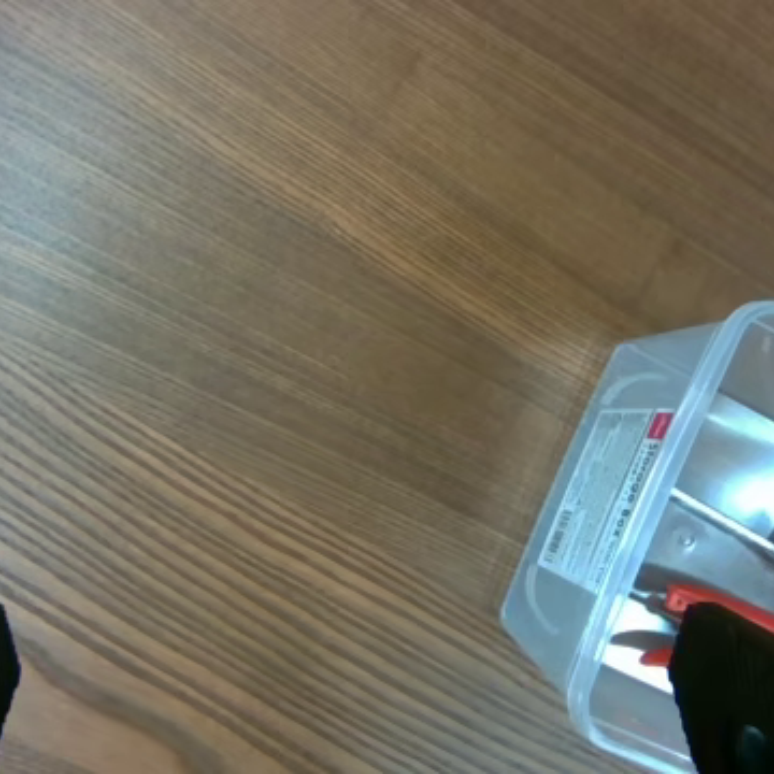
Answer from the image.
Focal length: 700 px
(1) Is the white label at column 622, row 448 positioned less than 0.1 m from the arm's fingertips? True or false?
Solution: False
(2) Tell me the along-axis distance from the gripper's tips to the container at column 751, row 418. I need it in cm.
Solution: Around 26.1 cm to go.
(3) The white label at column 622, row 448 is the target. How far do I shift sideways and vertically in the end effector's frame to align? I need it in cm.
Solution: Go 11.8 cm to the right and 8.3 cm down.
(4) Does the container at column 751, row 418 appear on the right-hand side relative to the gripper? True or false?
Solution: True
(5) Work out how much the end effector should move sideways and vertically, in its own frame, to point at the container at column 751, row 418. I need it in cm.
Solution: To line the gripper up with the container at column 751, row 418 in its own frame, it should move 21.8 cm to the right and 10.8 cm down.
